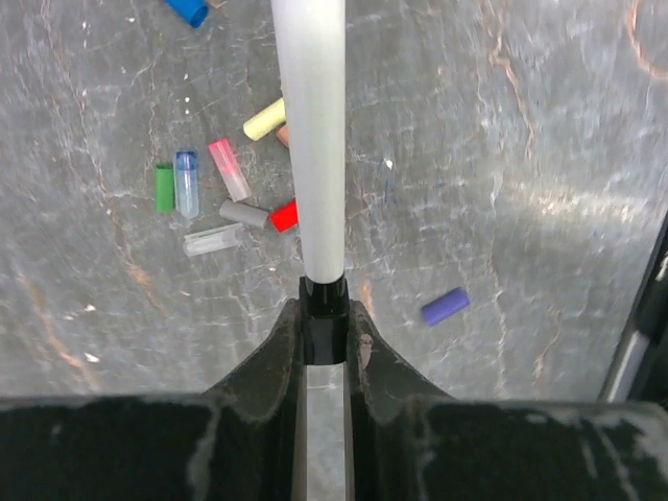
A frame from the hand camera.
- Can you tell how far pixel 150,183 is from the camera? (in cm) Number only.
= 30.6
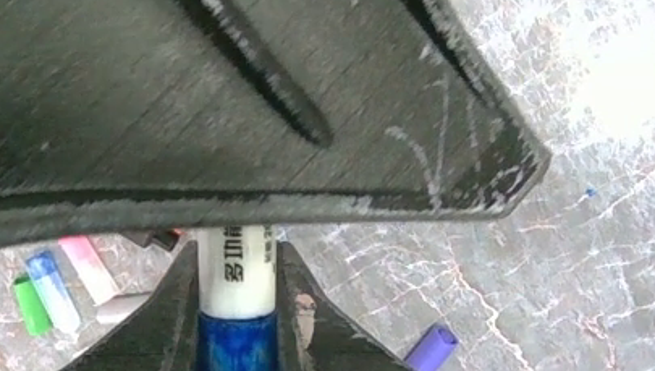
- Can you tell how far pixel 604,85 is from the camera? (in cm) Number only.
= 27.1
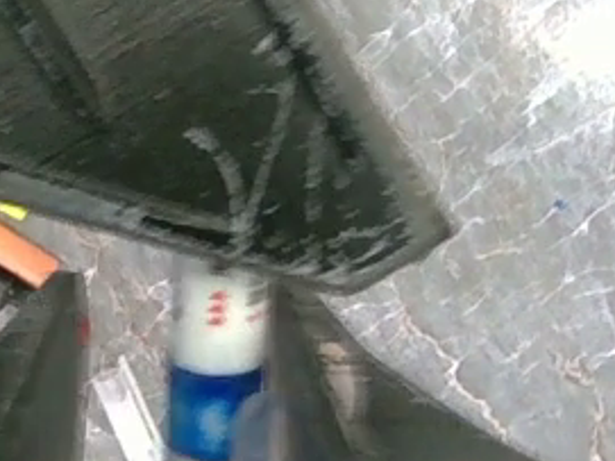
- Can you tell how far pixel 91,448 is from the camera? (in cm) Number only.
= 36.9
